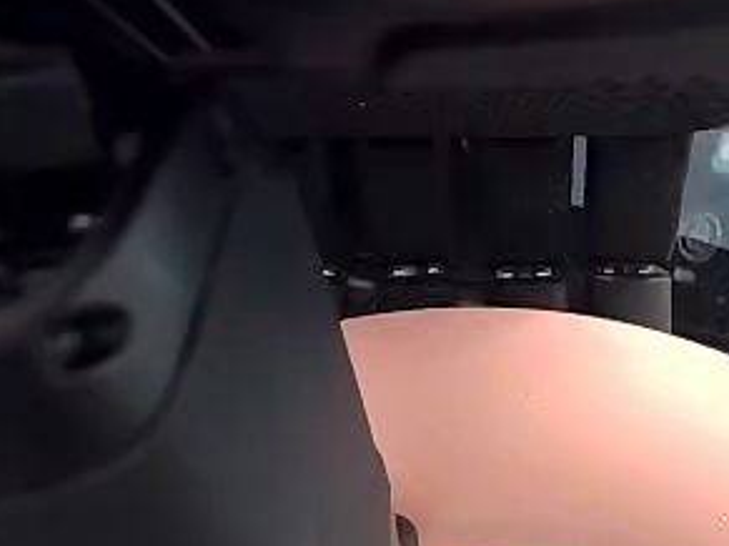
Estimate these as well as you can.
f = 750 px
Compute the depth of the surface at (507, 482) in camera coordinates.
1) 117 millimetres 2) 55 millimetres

1)

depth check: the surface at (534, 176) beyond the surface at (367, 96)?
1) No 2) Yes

2)

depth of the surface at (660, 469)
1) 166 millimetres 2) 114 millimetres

2)

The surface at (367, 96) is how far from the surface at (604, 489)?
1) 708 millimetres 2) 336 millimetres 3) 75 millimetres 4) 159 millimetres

3)

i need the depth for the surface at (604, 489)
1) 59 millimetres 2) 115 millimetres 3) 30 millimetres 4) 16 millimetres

2)

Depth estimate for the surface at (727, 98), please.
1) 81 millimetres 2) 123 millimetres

1)

